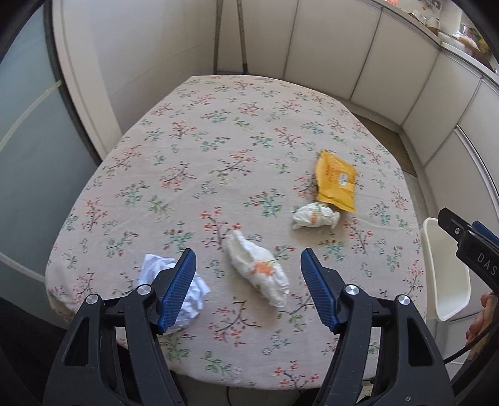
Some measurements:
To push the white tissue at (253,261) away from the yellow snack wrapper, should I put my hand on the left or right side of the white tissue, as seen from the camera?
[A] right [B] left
A
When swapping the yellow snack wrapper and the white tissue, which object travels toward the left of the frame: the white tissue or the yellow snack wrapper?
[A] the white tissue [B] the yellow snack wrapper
B
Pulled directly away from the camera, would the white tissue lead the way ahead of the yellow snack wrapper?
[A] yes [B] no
B
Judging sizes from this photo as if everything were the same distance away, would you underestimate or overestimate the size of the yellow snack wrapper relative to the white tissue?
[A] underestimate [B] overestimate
A
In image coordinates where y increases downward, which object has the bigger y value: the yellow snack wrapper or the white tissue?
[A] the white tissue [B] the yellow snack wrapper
A
